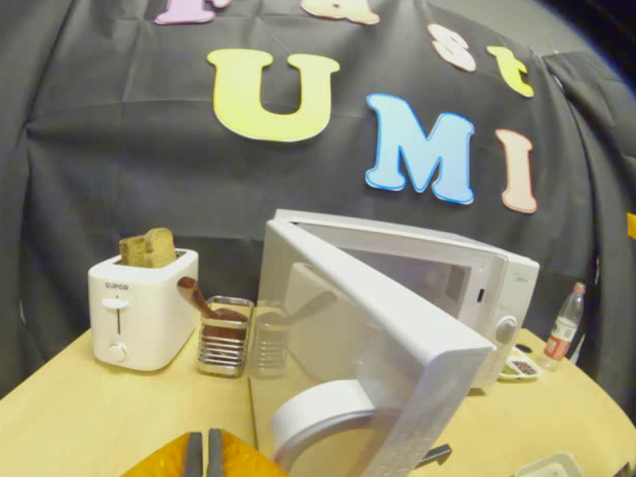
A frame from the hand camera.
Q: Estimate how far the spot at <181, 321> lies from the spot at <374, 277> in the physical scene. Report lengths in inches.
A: approx 16.4 inches
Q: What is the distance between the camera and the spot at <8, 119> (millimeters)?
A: Approximately 498 millimeters.
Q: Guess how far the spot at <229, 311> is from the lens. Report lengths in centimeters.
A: I'd say 48.6 centimeters.
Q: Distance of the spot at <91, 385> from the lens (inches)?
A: Its depth is about 12.8 inches.
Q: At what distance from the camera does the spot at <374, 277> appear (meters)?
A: It's 0.181 meters away.
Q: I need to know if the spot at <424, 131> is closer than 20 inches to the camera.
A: no
